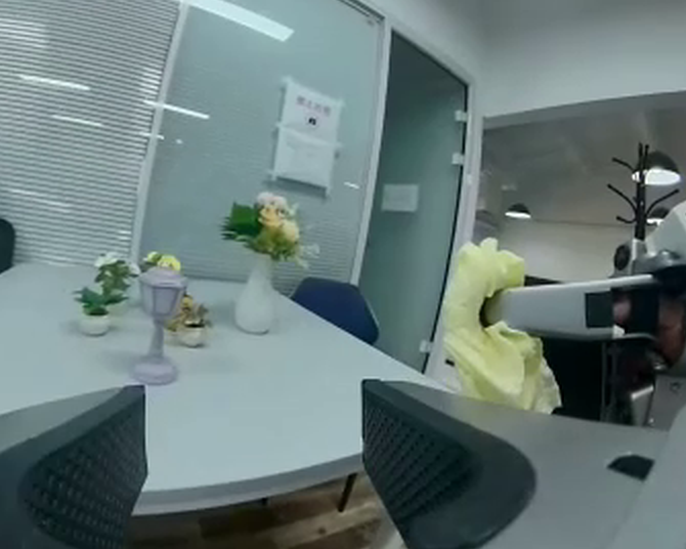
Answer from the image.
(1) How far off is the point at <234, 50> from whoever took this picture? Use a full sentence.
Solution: The point at <234, 50> lies at roughly 108.9 cm from the camera.
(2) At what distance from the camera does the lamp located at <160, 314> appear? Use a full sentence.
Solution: Judging by eye, the lamp located at <160, 314> is 40.9 cm from the camera.
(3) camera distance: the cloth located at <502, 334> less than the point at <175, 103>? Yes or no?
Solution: yes
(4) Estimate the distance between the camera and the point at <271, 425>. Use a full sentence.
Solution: The picture puts the point at <271, 425> at a depth of 41.5 cm.
